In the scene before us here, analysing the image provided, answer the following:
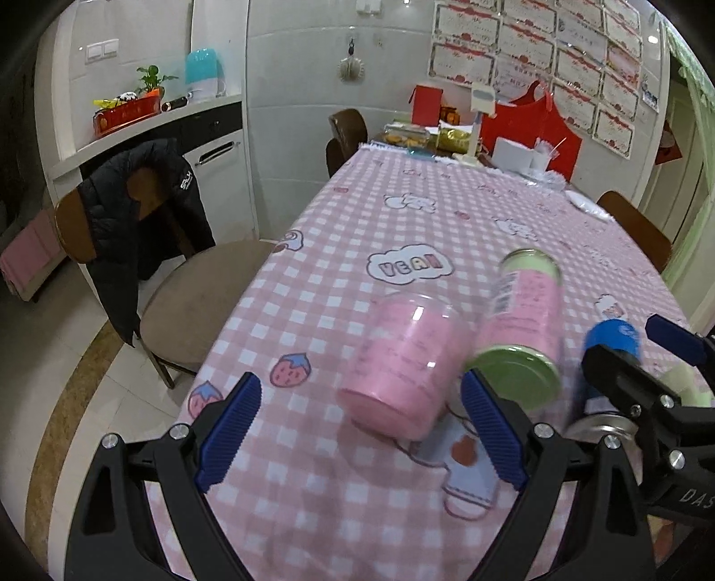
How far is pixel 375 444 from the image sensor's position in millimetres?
151

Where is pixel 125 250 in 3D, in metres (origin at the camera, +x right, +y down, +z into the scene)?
(-0.591, -0.123, 0.501)

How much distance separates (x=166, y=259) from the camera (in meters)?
0.76

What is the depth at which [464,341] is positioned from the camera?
158 mm

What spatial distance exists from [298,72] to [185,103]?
20.01 inches

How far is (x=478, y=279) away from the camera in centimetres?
27.3

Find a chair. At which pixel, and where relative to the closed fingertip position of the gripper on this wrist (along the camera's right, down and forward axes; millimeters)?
[170,286], offset (-537, -70, 522)

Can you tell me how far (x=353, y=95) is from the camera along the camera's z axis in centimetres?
93.9

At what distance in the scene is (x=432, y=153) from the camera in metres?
0.59

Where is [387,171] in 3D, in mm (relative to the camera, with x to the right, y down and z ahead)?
(54, -244, 490)

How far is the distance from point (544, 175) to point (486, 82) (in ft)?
1.77

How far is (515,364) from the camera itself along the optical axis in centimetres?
13.4

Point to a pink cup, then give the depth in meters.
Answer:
[402, 367], 0.130 meters

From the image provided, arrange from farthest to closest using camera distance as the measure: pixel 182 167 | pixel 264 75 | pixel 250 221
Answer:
1. pixel 250 221
2. pixel 264 75
3. pixel 182 167

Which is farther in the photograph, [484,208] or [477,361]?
[484,208]

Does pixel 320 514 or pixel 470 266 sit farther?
pixel 470 266

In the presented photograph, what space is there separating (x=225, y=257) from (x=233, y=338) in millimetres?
649

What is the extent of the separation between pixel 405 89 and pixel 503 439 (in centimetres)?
122.6

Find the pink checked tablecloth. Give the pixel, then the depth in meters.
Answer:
(335, 233), 0.311 meters

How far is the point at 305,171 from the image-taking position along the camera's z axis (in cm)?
122.6
